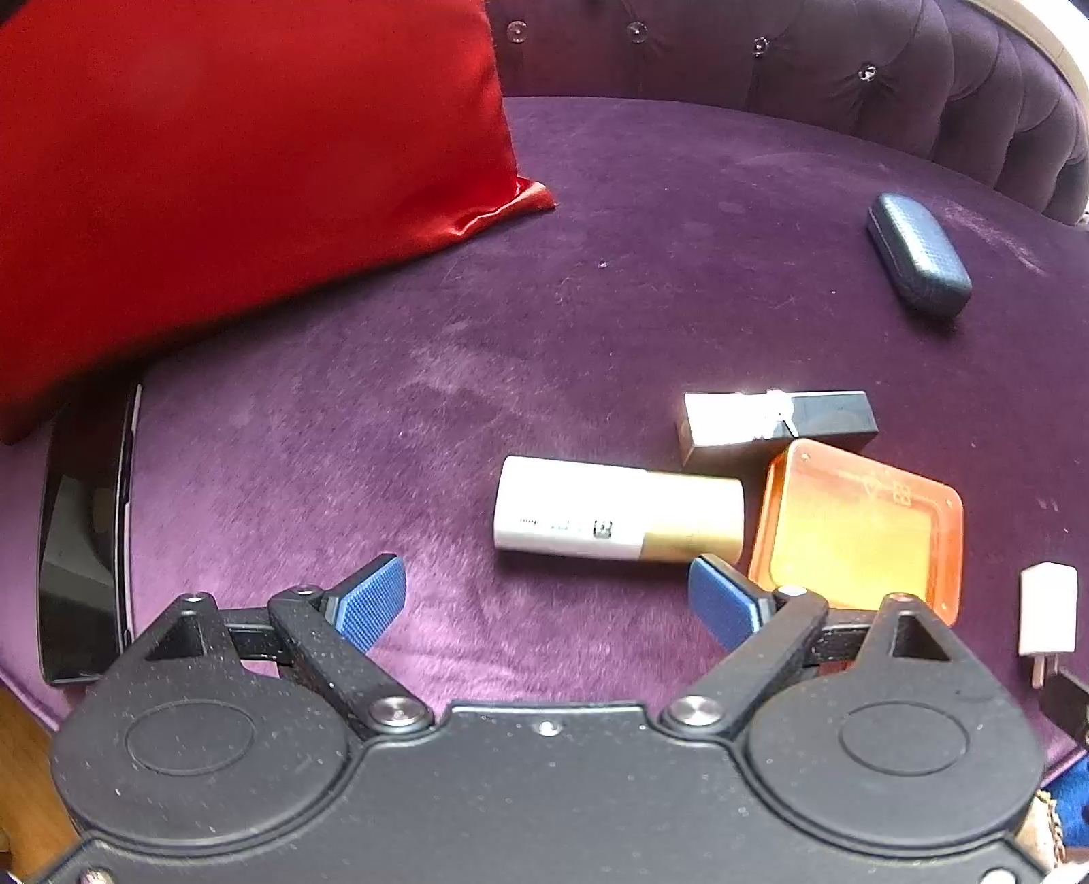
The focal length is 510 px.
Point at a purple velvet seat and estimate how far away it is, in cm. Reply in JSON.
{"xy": [613, 286], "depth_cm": 21.9}
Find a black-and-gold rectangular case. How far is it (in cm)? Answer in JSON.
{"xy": [776, 419], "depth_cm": 16.6}
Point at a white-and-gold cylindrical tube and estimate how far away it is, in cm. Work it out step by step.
Location: (616, 521)
Edges: (496, 501), (744, 526)
Apparent size = √((744 − 496)² + (526 − 501)²) = 249 px
True size ≈ 7.9 cm
Distance from the camera = focal length × true size / apparent size = 510 × 7.9 / 249 = 16.2 cm
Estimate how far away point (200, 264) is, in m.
0.18
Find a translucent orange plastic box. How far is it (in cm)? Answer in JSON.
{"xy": [862, 531], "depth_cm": 14.7}
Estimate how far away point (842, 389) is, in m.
0.19
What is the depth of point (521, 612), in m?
0.16
